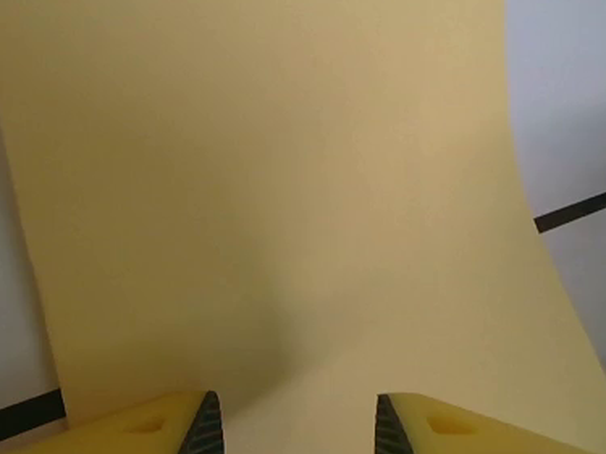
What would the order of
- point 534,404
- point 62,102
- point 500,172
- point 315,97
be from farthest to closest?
point 534,404 → point 500,172 → point 315,97 → point 62,102

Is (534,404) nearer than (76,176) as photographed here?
No

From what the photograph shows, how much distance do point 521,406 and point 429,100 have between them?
0.245ft

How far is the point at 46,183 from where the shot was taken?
0.076 meters

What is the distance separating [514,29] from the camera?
0.127 m

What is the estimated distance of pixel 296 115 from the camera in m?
0.095

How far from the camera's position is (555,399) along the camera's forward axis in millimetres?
154

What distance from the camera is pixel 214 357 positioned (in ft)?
0.308

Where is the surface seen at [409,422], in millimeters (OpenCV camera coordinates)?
(13, 24, 80)

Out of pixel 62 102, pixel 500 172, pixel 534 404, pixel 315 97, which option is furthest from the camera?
pixel 534 404

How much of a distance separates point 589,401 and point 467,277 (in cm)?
6.5

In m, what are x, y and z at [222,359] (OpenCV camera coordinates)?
(-0.012, 0.019, 0.095)

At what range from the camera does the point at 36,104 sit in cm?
7.3

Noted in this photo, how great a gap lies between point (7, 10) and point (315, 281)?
5.9 centimetres

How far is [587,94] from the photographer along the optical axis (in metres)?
0.146

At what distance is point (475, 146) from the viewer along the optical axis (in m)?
0.122

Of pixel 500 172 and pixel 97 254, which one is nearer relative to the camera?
pixel 97 254

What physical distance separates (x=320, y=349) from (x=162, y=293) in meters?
0.031

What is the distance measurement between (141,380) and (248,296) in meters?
0.019

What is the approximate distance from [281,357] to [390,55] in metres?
0.052

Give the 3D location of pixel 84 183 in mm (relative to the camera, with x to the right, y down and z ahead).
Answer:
(-27, -5, 78)

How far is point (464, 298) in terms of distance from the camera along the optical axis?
127 millimetres

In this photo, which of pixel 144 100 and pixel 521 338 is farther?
pixel 521 338
